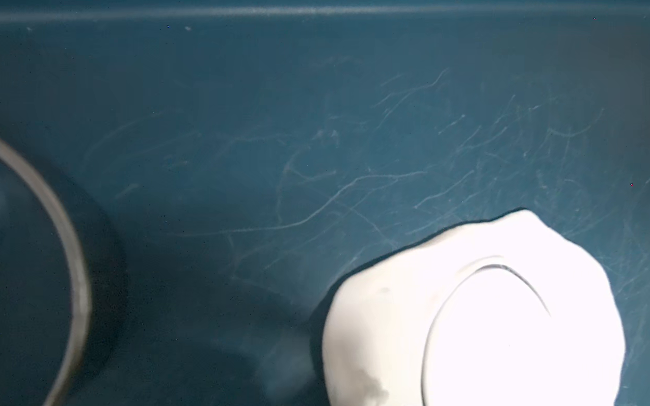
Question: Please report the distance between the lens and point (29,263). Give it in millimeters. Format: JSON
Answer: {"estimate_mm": 97}

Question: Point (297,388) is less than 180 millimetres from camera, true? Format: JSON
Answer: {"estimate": true}

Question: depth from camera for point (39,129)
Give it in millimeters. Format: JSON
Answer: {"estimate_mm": 101}

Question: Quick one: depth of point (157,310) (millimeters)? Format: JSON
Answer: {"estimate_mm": 104}

